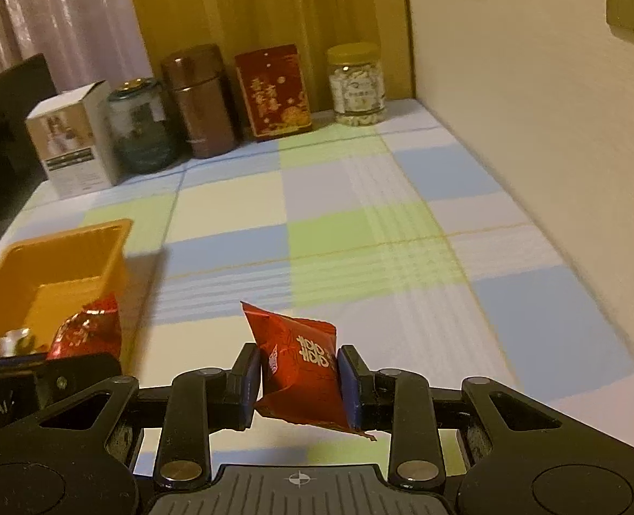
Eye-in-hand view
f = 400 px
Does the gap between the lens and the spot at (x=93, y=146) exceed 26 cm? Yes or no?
yes
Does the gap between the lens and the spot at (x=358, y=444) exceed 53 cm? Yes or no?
no
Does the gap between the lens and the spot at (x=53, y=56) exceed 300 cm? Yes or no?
no
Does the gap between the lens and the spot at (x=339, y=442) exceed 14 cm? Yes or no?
yes
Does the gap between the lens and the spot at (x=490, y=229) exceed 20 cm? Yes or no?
yes
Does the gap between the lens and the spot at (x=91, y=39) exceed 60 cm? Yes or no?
yes
